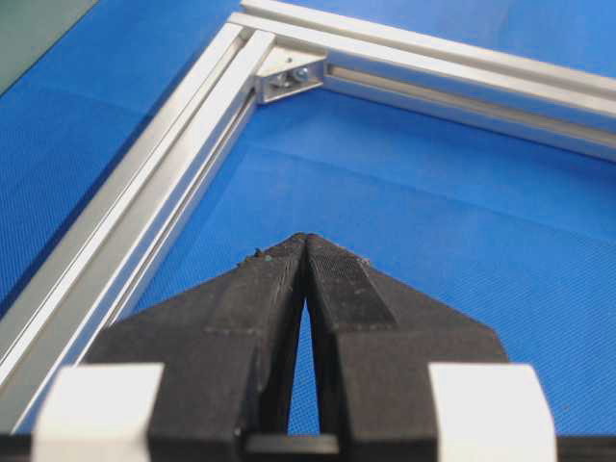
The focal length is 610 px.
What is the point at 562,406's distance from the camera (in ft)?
0.76

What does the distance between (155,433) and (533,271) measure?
0.24 meters

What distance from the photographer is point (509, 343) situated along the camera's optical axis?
248 millimetres

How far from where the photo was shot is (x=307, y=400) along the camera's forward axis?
0.746 ft

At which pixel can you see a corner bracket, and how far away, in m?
(290, 79), 0.333 m

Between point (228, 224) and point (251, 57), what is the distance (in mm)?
97

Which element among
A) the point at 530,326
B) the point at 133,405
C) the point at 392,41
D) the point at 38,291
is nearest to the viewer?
the point at 133,405

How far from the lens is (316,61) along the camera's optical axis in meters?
0.33

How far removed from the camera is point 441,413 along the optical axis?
6.3 centimetres

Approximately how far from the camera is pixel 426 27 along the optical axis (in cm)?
38.6

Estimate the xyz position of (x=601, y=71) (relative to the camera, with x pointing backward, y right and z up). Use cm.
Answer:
(-36.1, 18.0, 9.2)

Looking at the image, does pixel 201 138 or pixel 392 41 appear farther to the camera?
pixel 392 41

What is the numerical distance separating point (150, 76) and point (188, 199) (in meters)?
0.11

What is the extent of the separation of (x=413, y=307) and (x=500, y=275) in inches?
7.68

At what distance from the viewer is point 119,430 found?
0.200 ft

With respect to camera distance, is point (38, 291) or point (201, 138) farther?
point (201, 138)

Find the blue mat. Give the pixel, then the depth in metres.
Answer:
(433, 221), 0.287 metres

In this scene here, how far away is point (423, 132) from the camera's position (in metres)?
0.33

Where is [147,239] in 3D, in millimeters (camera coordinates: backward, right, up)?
(-248, -60, -5)
